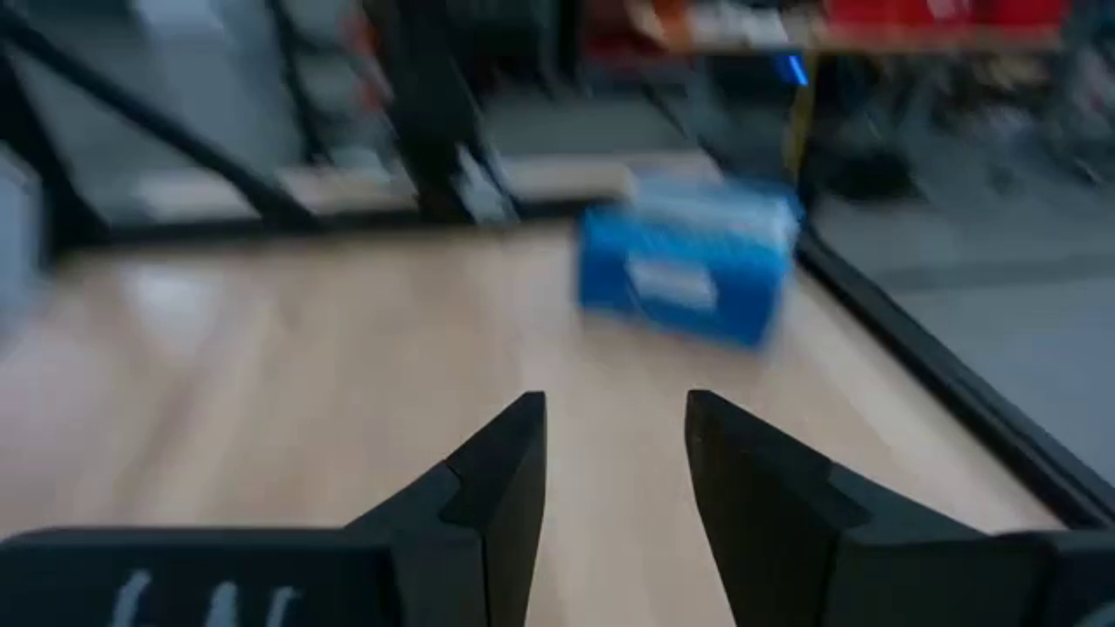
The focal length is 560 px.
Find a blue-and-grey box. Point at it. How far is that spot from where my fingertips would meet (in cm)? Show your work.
Where the fingertips would meet: at (609, 412), depth ≈ 10.9 cm
Blue-and-grey box: at (690, 262), depth ≈ 43.1 cm
Ahead = object depth - fingertip depth = 43.1 - 10.9 = 32.2 cm
Right of the fingertips ≈ 9.4 cm
Down from the fingertips ≈ -6.0 cm
Total distance = √(ahead² + right² + down²) = √(32.2² + 9.4² + (-6.0)²) = 34.1 cm
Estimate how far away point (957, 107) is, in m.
3.426
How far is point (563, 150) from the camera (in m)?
2.984
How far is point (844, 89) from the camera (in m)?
3.380
